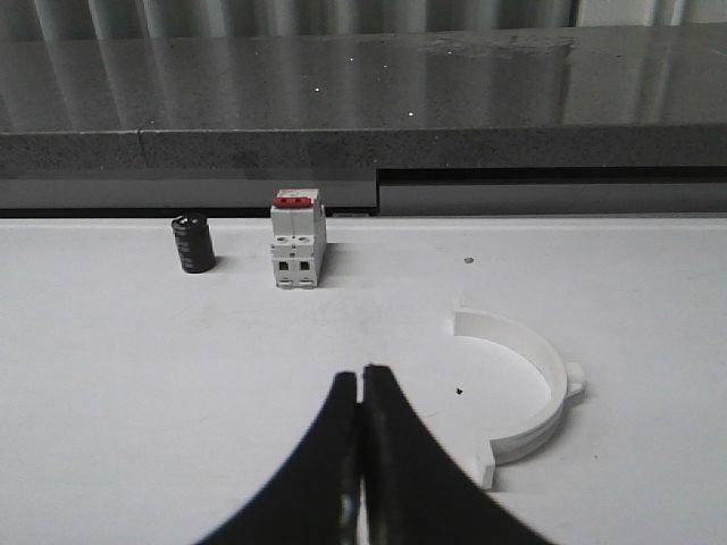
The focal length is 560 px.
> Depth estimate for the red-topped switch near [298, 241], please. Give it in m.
0.451 metres
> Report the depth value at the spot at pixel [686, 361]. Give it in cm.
37.4 centimetres
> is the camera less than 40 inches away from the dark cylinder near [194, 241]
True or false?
true
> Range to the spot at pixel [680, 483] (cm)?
29.3 centimetres
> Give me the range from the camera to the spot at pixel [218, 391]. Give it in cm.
36.7 centimetres
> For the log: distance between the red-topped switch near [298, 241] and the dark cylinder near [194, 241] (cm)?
9.7 centimetres
